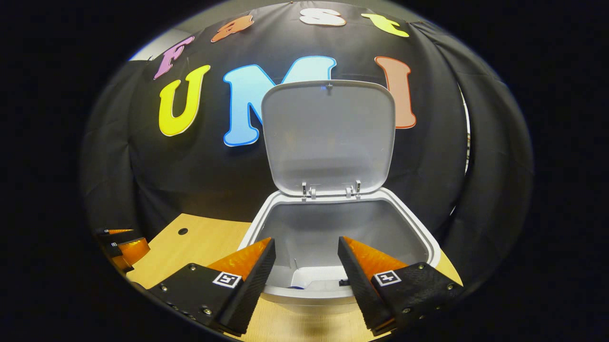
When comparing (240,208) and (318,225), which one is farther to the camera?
(240,208)

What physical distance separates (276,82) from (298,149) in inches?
10.99

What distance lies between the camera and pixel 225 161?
42.8cm

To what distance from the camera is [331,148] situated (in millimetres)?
205

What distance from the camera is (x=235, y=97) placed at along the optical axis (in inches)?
13.73

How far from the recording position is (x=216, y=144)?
40.6 cm

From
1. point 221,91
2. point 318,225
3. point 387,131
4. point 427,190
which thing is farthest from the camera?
point 427,190

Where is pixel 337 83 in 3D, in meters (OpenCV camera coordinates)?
(0.041, -0.133, 0.156)

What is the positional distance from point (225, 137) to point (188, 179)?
267mm

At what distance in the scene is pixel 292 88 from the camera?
16.3 cm

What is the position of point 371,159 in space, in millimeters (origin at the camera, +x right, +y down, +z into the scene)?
(97, -27, 206)

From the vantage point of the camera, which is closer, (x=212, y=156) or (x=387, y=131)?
(x=387, y=131)

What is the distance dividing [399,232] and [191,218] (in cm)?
78.5

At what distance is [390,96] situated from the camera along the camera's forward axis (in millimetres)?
156

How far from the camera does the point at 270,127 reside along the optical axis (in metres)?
0.19

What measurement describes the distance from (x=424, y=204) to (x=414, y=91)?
0.50m

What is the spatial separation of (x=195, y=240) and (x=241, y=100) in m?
0.58

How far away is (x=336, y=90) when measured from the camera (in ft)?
0.53

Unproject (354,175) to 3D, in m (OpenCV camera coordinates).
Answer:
(0.076, 0.001, 0.223)

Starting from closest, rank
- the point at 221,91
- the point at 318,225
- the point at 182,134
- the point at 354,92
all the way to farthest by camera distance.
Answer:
1. the point at 354,92
2. the point at 318,225
3. the point at 221,91
4. the point at 182,134

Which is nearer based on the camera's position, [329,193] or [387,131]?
[387,131]

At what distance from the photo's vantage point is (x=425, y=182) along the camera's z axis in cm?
44.9

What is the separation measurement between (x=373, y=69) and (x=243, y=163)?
51.3 centimetres
